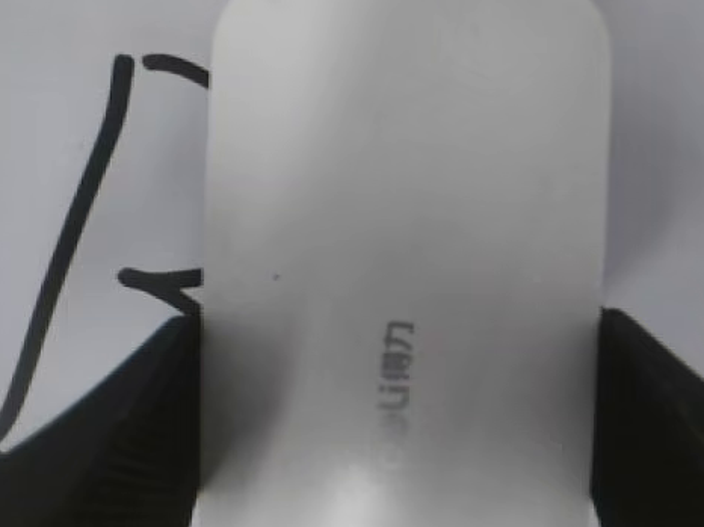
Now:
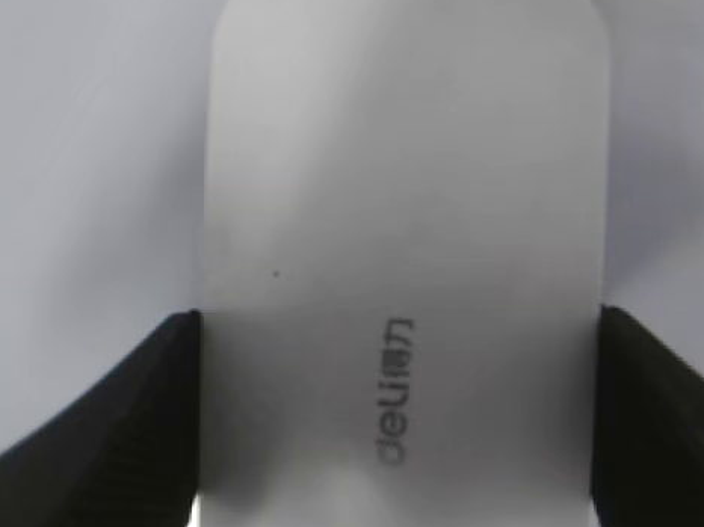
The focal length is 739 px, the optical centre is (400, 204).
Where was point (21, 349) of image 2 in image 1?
out of view
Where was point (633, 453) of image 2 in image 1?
on the gripper
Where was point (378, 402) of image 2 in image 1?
moved
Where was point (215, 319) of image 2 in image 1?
moved
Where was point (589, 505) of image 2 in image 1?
on the gripper
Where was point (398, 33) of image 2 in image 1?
out of view
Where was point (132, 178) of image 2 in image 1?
out of view
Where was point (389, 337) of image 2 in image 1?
moved
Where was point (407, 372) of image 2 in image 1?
moved
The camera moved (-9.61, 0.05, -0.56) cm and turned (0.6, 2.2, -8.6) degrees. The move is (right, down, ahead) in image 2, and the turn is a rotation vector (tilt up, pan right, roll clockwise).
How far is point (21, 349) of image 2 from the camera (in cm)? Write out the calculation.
Match in image 1: out of view, so can't triangulate
Depth ≈ 15.5 cm
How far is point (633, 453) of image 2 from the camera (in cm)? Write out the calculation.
Match in image 1: it moves with the camera, so can't triangulate
Depth ≈ 9.7 cm
